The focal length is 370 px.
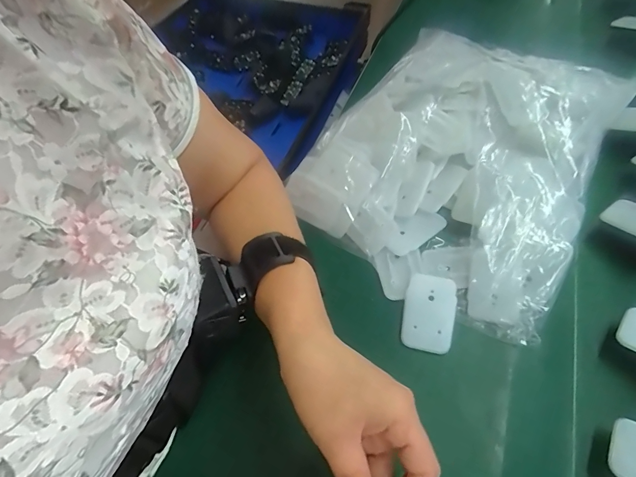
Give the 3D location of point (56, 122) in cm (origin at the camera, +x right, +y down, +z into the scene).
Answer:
(-11.3, -5.1, 16.9)

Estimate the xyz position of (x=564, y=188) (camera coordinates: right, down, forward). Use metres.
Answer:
(0.232, -0.047, 0.327)

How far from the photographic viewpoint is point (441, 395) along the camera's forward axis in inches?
11.27

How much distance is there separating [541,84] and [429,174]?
0.147 m

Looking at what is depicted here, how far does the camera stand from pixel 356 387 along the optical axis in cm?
20.1

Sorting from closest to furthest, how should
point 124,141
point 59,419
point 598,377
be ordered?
1. point 59,419
2. point 124,141
3. point 598,377

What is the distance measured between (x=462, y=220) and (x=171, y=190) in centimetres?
26.9

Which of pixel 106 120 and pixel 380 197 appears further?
pixel 380 197

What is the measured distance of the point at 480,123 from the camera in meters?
0.372

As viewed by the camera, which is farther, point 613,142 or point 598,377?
point 613,142

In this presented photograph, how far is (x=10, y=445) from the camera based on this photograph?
0.154m

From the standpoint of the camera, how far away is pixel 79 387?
17.0 cm

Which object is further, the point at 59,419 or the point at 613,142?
the point at 613,142

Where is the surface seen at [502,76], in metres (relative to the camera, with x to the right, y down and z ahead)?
(0.200, -0.175, 0.381)

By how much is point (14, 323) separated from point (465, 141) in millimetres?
368

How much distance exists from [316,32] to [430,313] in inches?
29.32

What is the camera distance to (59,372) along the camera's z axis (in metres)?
0.170

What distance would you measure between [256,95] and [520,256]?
0.640 meters

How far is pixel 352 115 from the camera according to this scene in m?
0.399

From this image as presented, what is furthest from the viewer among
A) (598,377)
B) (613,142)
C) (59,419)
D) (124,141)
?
(613,142)

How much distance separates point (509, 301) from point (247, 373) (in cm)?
22.8

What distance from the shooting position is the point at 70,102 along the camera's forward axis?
169mm

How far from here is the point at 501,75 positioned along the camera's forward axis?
38.3 centimetres
